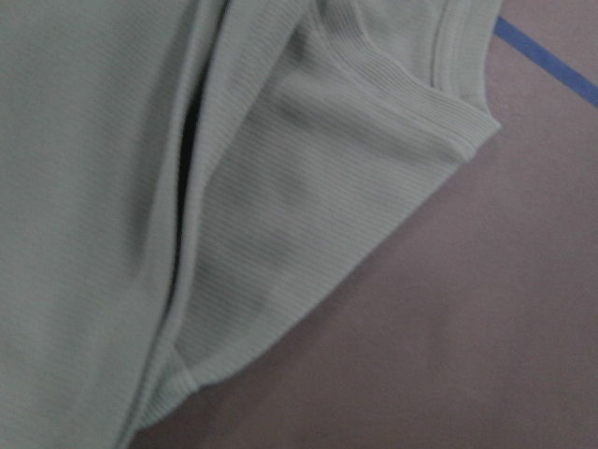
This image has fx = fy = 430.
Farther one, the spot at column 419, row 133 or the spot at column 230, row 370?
The spot at column 419, row 133.
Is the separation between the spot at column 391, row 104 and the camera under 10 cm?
No.
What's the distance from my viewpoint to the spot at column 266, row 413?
Approximately 16.8 cm.
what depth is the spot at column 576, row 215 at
Approximately 20.5 cm.
